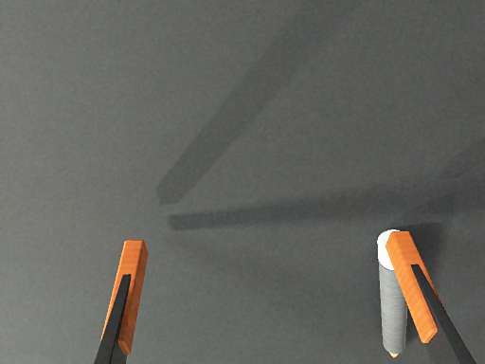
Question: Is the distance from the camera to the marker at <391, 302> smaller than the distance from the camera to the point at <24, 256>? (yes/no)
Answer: No.

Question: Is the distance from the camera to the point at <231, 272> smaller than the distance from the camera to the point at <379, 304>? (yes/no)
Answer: Yes.

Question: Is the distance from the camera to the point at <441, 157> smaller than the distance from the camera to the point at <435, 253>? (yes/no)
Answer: Yes.

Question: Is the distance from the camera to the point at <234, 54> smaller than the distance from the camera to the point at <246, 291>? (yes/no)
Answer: Yes.

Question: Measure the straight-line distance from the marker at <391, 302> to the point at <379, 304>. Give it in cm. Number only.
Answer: 2.6

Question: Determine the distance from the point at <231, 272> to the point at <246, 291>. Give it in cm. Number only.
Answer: 1.7

